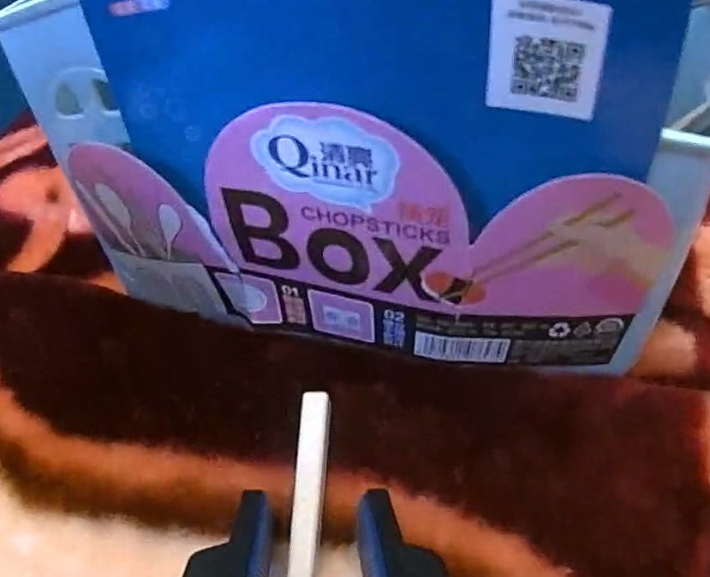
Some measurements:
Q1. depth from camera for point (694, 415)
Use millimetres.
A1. That's 128 millimetres.

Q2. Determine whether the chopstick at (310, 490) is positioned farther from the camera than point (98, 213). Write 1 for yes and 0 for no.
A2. 0

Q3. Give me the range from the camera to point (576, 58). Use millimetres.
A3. Close to 80 millimetres.

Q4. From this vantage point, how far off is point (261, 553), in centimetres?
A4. It's roughly 9.0 centimetres from the lens.

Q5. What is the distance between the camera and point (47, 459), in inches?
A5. 5.3 inches.

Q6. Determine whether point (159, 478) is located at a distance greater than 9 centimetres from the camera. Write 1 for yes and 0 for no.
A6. 1

